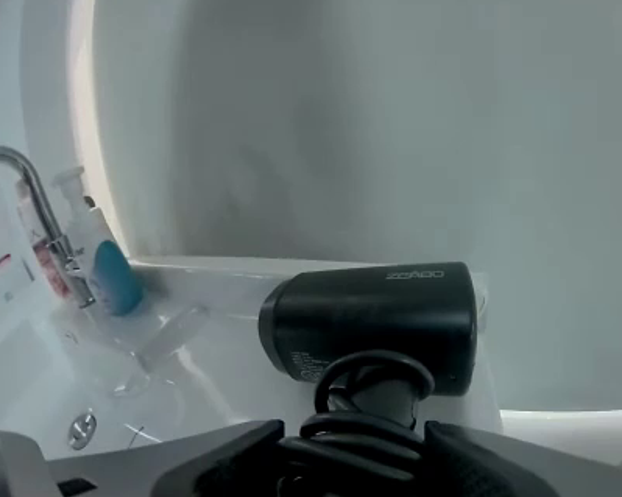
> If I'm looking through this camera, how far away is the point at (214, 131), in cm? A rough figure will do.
I'd estimate 40 cm.
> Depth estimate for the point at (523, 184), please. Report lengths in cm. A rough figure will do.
It's about 24 cm away.
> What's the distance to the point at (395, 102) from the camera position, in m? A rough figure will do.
Approximately 0.28 m.
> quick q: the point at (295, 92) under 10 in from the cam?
no
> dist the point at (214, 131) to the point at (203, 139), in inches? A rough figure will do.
The distance is about 1 in.
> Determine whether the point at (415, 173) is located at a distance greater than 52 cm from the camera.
no
